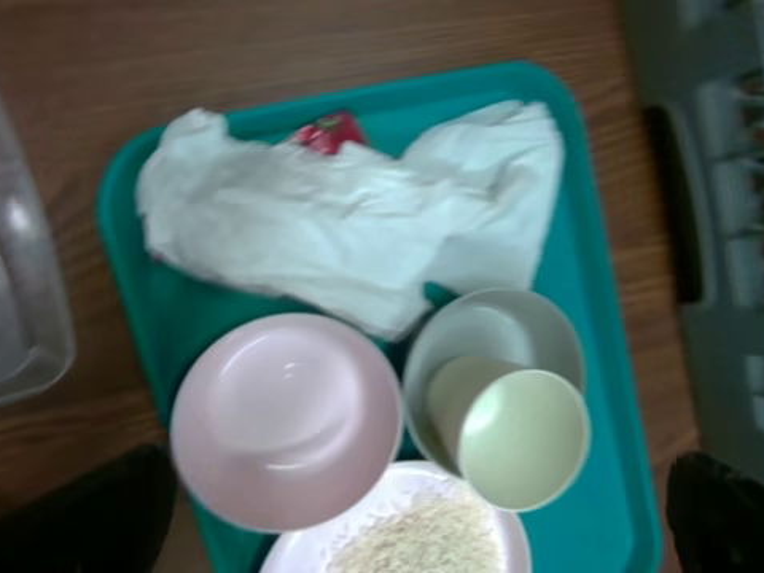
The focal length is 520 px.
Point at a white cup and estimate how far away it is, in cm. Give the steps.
Location: (508, 414)
Edge pixels: (489, 500), (521, 367)
Span in the image = sqrt((521 - 489)**2 + (500 - 367)**2) = 137 px
Real span ~ 7.4 cm
Distance from the camera = focal length * real span / span in the image = 520 * 7.4 / 137 = 28.1 cm
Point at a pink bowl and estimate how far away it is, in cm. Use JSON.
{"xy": [285, 416], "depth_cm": 31.6}
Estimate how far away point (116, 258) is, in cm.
27.6
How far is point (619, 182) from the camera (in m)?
0.386
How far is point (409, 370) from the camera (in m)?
0.302
